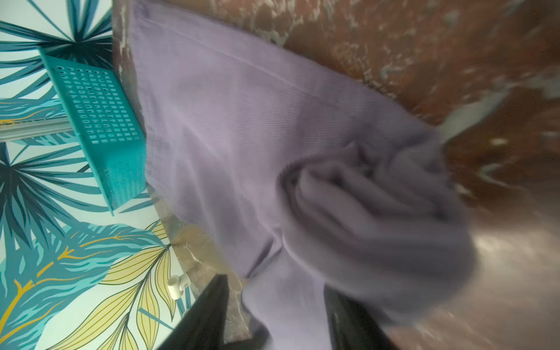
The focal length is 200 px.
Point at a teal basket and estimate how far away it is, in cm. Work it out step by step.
Pixel: (109, 134)
Edges: (75, 134), (131, 109)
Span in pixels = √((131 − 75)² + (134 − 109)²) = 61 px
Actual span ≈ 11.6 cm
Distance = focal length × actual span ÷ span in pixels = 200 × 11.6 ÷ 61 = 38.0 cm
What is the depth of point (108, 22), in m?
0.38
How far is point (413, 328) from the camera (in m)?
0.13
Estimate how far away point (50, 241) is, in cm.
54.1
